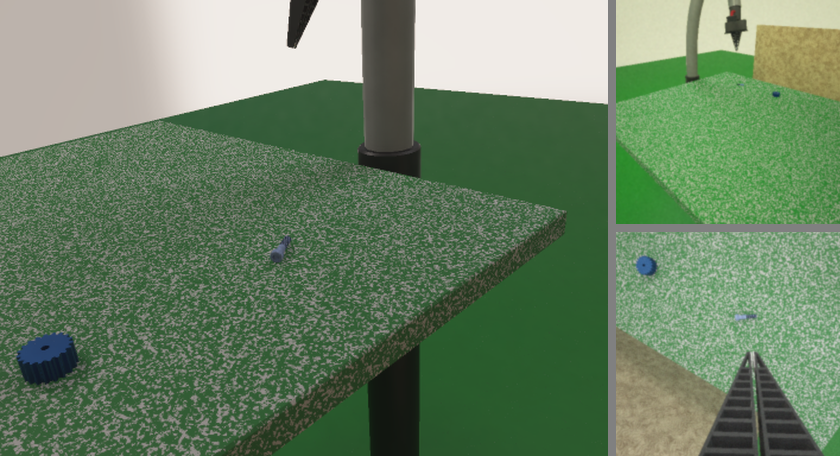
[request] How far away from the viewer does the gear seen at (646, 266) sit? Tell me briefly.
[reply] Around 13.4 inches.
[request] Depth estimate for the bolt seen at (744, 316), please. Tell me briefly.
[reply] It's about 12.8 inches away.
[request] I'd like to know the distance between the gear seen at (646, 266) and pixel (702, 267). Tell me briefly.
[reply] About 4.5 inches, straight-line.
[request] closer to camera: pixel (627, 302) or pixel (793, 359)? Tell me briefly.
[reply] Pixel (793, 359), I think.
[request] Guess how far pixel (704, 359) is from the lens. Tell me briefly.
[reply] 15.0 inches from the camera.
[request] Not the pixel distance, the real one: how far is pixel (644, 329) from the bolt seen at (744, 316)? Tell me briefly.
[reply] Around 9.0 inches, point to point.
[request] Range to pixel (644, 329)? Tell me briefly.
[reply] The depth is 15.7 inches.
